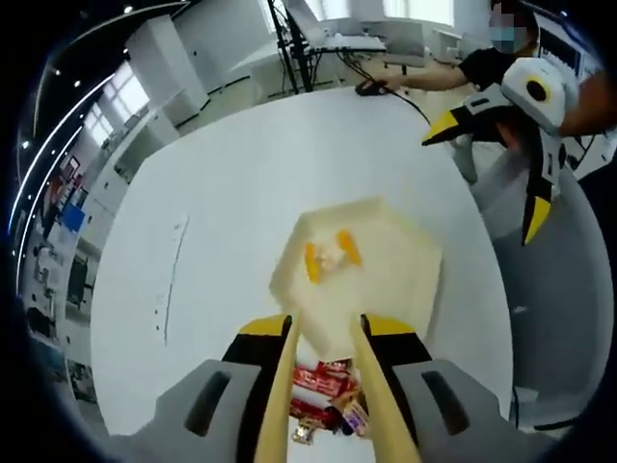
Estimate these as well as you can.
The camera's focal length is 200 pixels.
larger camera distance the spot at (331,186) or the spot at (345,335):
The spot at (331,186).
camera depth of the spot at (244,355):
66 mm.
the spot at (173,136) camera depth:
2093 mm.
proximity winner the spot at (242,343) vs the spot at (302,276):
The spot at (242,343).
camera depth of the spot at (167,262):
338 mm.
Distance (the spot at (167,262), the spot at (345,335)):
385 mm.
